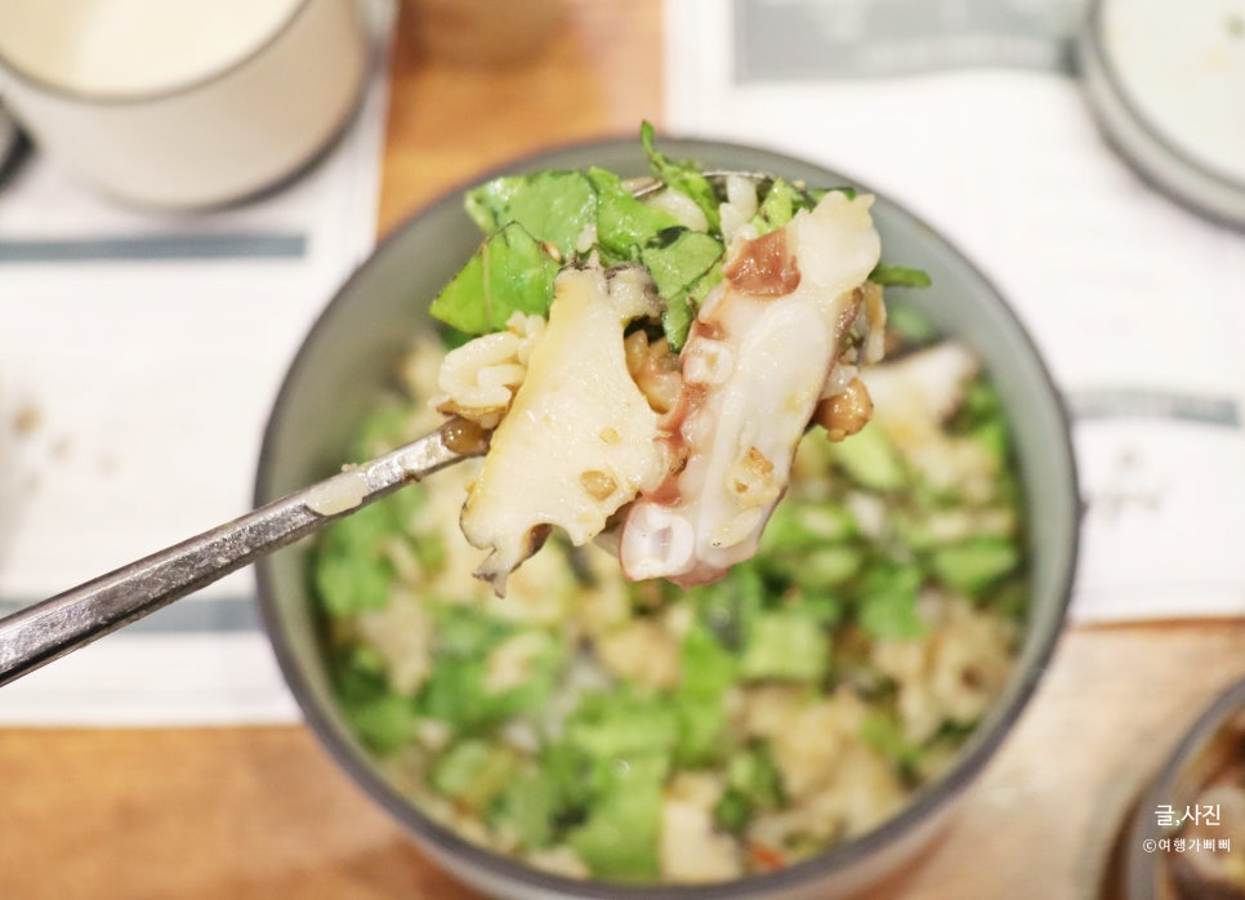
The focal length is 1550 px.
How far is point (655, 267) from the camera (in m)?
0.268
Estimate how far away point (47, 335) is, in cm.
42.1
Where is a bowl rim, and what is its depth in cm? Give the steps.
Location: (673, 892)
Edges: (267, 441), (1014, 718)
Size in pixels = sqrt((1014 - 267)^2 + (718 - 441)^2) = 797 px
Physical size ≈ 15.0 cm
Depth = focal length * physical size / size in pixels = 1550 * 15.0 / 797 = 29.2 cm
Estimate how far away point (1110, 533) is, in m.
0.375
